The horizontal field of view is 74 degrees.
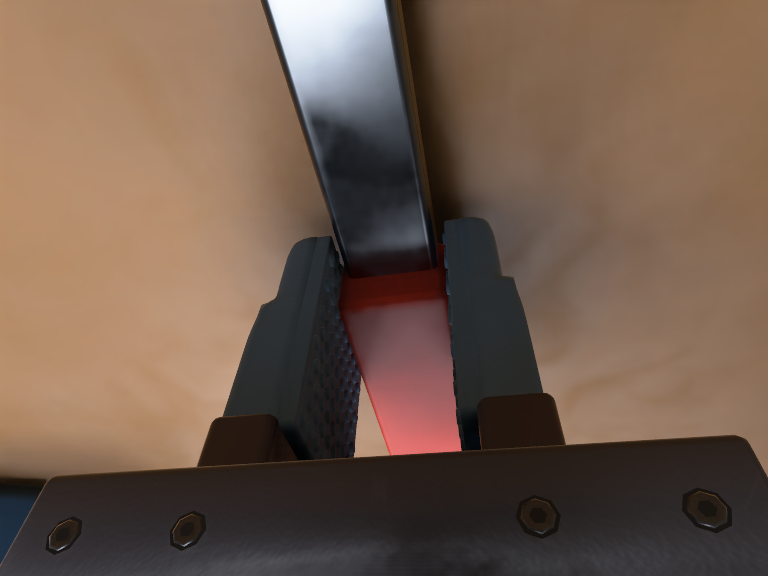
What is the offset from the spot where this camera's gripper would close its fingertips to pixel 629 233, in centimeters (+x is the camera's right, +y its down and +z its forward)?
(6.1, -1.4, 0.3)

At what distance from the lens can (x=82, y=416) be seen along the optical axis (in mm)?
205

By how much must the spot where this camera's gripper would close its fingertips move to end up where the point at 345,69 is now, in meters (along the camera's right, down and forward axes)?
(-0.011, -0.037, -0.043)

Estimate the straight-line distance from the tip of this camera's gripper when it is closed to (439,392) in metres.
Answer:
0.030

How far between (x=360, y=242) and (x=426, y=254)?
0.015 m

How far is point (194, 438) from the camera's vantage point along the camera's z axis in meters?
0.213

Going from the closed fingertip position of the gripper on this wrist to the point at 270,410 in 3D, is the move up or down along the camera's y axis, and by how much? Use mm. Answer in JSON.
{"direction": "down", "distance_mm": 21}

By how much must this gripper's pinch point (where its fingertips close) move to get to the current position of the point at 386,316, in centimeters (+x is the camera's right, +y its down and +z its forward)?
(-0.4, 0.7, -1.5)

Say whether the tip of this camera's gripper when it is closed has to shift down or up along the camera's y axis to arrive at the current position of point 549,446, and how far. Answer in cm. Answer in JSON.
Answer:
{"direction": "down", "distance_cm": 2.1}

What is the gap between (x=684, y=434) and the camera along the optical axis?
0.196 m

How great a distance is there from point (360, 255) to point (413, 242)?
0.013 metres

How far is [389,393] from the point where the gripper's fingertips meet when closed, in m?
0.029

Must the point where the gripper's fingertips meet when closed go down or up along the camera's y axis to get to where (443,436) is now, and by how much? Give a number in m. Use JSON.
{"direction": "down", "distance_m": 0.044}

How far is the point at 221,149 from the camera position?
12.3cm

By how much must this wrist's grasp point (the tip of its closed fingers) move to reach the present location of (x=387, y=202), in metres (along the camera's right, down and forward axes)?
(-0.003, -0.017, -0.025)

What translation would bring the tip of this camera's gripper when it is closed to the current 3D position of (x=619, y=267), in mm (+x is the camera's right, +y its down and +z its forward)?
(62, -5, 11)

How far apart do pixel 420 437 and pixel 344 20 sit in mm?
112

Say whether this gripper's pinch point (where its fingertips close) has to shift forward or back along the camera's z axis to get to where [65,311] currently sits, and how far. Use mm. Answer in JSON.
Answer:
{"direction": "forward", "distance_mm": 32}

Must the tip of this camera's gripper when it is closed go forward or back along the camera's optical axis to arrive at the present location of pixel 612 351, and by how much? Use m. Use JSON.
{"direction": "forward", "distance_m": 0.035}

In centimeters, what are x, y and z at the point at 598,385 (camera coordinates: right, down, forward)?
(7.5, 3.4, 17.8)
